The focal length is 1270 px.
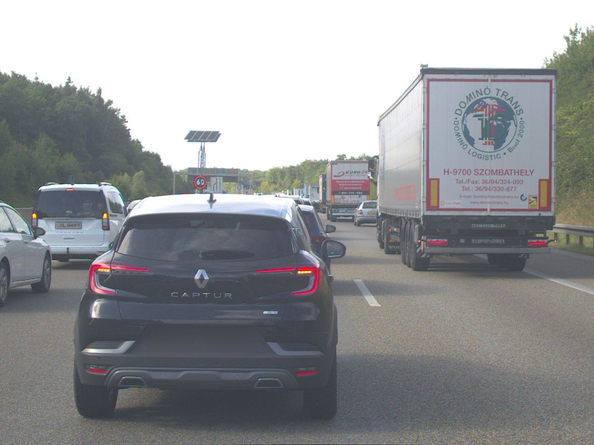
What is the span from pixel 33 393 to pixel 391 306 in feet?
28.3

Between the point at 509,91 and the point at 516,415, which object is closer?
the point at 516,415

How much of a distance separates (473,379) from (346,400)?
166cm

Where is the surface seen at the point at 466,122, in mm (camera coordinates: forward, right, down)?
(23858, 3185, -1857)

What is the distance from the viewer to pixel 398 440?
8.23m

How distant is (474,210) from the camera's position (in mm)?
23856

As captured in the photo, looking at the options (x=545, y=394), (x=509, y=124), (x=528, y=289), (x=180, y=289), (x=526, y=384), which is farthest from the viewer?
(x=509, y=124)

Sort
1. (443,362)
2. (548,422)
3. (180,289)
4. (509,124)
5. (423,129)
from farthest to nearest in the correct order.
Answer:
(423,129)
(509,124)
(443,362)
(548,422)
(180,289)

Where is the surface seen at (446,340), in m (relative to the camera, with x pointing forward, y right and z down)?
(13.90, 1.64, 1.29)

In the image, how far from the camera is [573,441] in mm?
8122

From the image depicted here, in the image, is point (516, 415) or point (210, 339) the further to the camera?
point (516, 415)

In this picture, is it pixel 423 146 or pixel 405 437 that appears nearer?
pixel 405 437

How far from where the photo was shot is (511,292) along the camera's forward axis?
2079 centimetres

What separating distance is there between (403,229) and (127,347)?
26621mm

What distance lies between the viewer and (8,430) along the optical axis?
8.48 metres

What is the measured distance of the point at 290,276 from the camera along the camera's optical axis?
318 inches

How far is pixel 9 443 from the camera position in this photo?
804 cm

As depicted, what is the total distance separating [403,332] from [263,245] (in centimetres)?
679

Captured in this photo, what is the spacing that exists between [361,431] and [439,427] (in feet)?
2.04

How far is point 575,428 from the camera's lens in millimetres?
8695

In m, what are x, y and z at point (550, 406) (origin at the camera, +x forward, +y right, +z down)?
(9.56, 1.91, 1.38)

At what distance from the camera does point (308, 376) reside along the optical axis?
804cm

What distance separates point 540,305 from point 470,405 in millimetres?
9191
